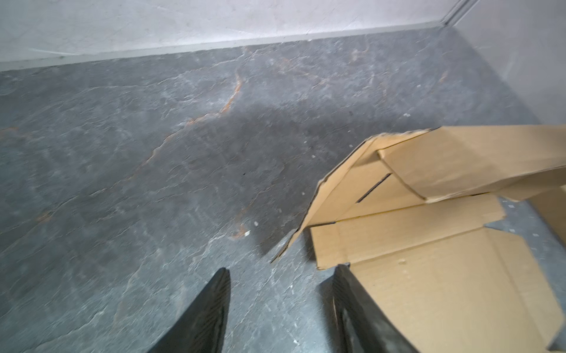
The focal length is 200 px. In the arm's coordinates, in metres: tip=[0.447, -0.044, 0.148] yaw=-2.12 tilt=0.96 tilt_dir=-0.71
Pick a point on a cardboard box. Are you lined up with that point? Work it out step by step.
Cardboard box: pixel (470, 163)
Where the gripper would land if it went straight down: (252, 278)
Offset right in the picture: about 0.108 m
Offset up in the picture: about 0.055 m
Picture right, in the arm's axes = (cos(yaw), sin(yaw)) = (cos(-2.12), sin(-2.12)) = (-0.522, -0.853)
Picture up, in the arm's axes = (-sin(yaw), cos(yaw)) = (0.853, -0.522)
Move = offset right * picture right + offset up * picture up = 0.108 * (-0.522, -0.853) + 0.055 * (0.853, -0.522) = (-0.009, -0.121) m
Target = tip + move = (0.447, -0.044) + (-0.009, -0.121) = (0.438, -0.165) m
Distance to move = sqrt((-0.009)^2 + (-0.121)^2) = 0.121 m
Lined up (within 0.02 m)? 0.121 >= 0.02, so no
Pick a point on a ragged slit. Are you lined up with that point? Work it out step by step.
Ragged slit: pixel (370, 189)
Where the gripper would land if it went straight down: (252, 278)
Offset right in the picture: about 0.100 m
Offset up in the picture: about 0.071 m
Picture right, in the arm's axes = (cos(yaw), sin(yaw)) = (cos(-2.12), sin(-2.12)) = (-0.522, -0.853)
Picture up, in the arm's axes = (-sin(yaw), cos(yaw)) = (0.853, -0.522)
Move = offset right * picture right + offset up * picture up = 0.100 * (-0.522, -0.853) + 0.071 * (0.853, -0.522) = (0.008, -0.122) m
Target = tip + move = (0.447, -0.044) + (0.008, -0.122) = (0.455, -0.166) m
Distance to move = sqrt(0.008^2 + (-0.122)^2) = 0.122 m
Lined up (within 0.02 m)? 0.122 >= 0.02, so no
